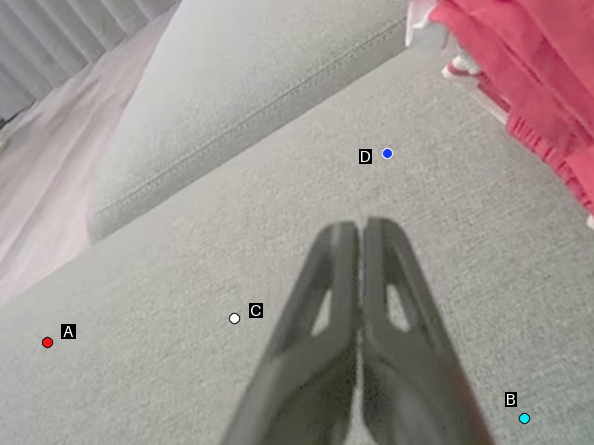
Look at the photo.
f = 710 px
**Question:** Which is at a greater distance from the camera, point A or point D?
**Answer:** point A

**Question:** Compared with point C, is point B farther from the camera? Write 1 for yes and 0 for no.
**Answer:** 0

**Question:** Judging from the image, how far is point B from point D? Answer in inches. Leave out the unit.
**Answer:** 6.5

